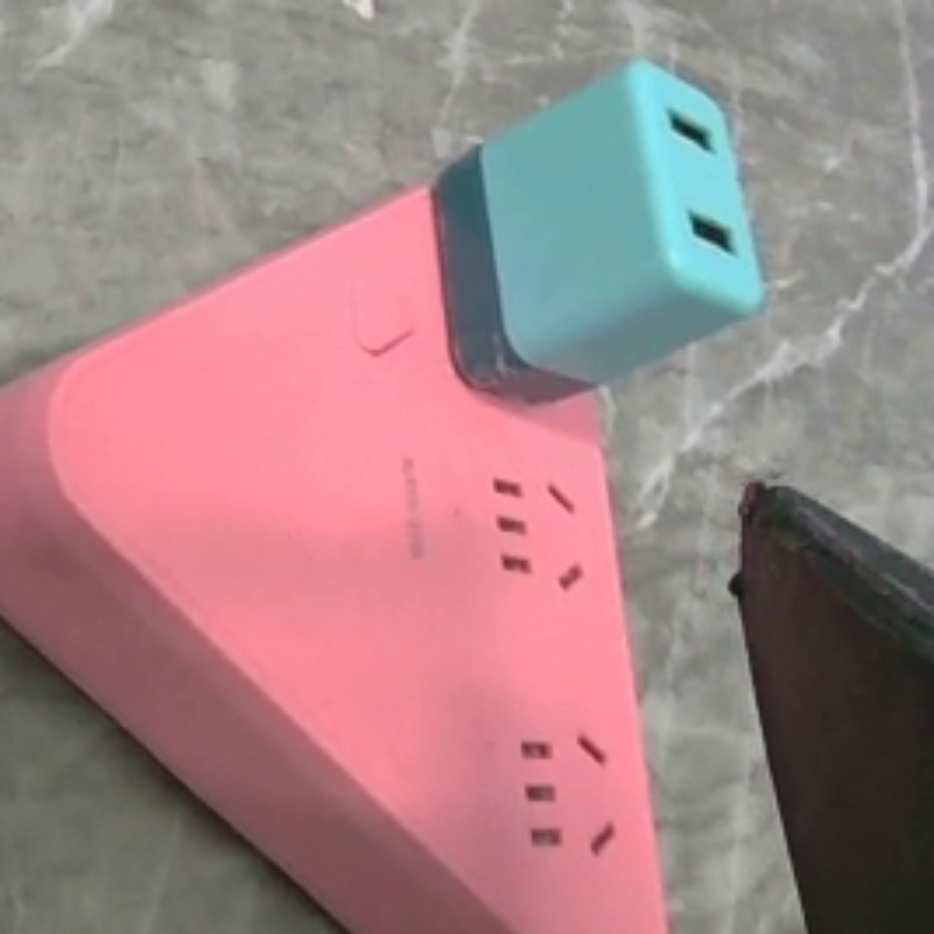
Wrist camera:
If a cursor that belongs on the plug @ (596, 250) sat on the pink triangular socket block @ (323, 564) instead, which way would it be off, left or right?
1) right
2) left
2) left
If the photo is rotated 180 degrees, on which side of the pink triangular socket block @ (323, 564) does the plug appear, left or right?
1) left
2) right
1) left
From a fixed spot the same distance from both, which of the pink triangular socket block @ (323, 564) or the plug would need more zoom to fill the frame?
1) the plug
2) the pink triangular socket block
1) the plug
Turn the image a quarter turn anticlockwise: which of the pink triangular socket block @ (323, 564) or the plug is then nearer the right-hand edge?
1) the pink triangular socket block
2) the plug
1) the pink triangular socket block
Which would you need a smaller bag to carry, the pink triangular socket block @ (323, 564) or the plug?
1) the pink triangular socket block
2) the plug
2) the plug
